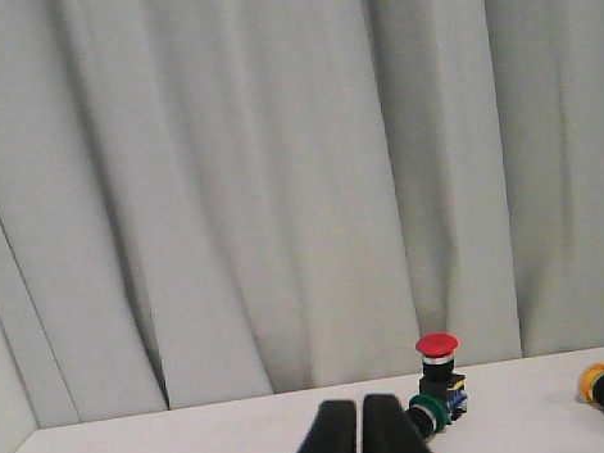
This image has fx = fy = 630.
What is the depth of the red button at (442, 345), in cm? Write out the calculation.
Actual span ≈ 3.7 cm
Opposite edges: (416, 345), (457, 345)
Span in the image = 457 - 416 = 41 px
Distance from the camera = focal length · actual span / span in the image = 630 · 3.7 / 41 = 56.9 cm
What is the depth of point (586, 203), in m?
0.616
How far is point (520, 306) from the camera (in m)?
0.677
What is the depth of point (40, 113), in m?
0.568
